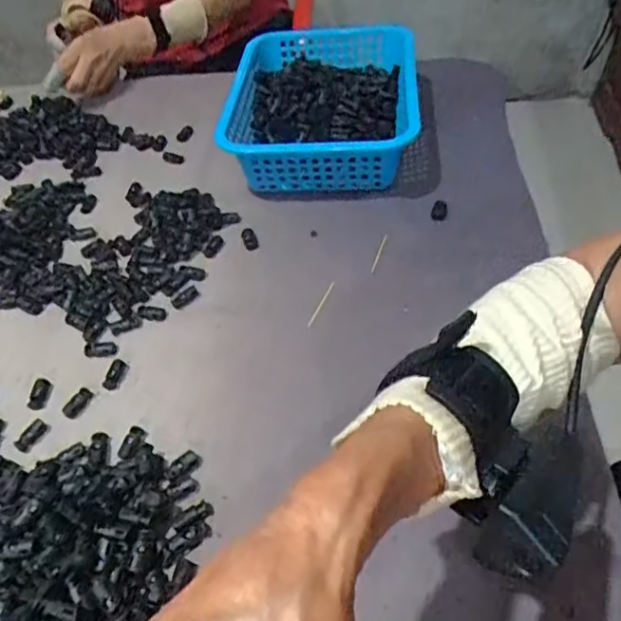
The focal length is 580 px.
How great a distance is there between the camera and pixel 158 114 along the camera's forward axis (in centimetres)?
83.5

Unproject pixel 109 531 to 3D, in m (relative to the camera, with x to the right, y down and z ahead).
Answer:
(-0.138, 0.151, 0.396)

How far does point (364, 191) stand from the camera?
66.0cm

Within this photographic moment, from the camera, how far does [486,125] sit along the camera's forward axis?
918mm

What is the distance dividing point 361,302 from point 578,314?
0.928ft

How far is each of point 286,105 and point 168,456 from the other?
18.04 inches

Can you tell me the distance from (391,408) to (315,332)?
1.031 ft

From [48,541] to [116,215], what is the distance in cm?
39.0

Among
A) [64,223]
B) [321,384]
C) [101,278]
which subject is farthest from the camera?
[64,223]

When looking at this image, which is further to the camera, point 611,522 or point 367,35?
point 367,35

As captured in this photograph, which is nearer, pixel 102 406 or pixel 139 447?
pixel 139 447

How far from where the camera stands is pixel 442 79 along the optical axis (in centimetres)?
83.8

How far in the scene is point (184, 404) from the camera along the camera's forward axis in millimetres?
491

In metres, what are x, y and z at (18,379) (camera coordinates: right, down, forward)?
(-0.263, 0.062, 0.520)

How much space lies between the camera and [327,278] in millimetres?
584

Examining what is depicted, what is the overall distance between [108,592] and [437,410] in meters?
0.266

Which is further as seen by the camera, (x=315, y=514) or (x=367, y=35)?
(x=367, y=35)

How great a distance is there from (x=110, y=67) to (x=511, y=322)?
784mm

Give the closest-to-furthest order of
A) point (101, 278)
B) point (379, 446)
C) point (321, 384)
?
point (379, 446) < point (321, 384) < point (101, 278)

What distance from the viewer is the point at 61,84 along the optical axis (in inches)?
33.61

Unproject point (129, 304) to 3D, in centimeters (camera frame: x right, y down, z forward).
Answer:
(-17.9, -0.6, 57.1)

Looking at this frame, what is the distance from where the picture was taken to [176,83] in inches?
35.23

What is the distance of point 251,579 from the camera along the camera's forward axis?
0.165 meters
